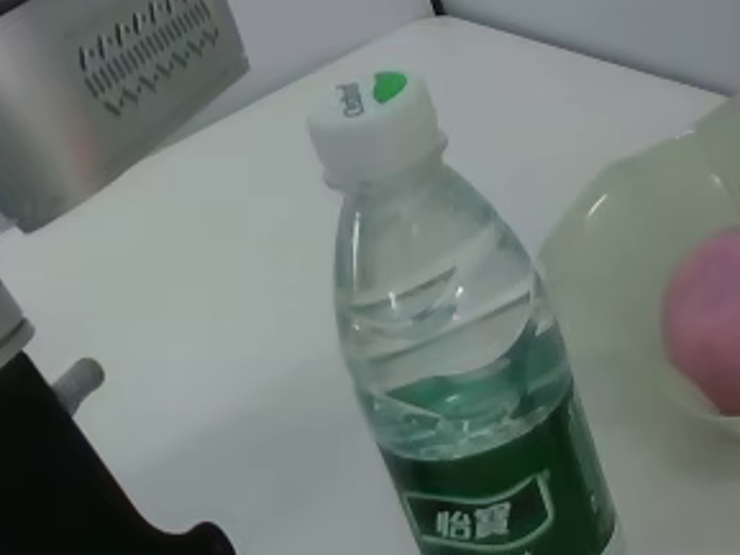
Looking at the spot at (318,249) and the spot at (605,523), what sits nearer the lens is the spot at (605,523).
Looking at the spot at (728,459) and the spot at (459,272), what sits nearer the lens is the spot at (459,272).
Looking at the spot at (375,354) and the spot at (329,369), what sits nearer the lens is the spot at (375,354).
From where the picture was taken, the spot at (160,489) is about 60.7cm away.
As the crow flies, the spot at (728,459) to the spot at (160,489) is 22.4cm.
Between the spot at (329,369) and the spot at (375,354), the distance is 23.3cm.
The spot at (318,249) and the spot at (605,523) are 32.4cm apart.
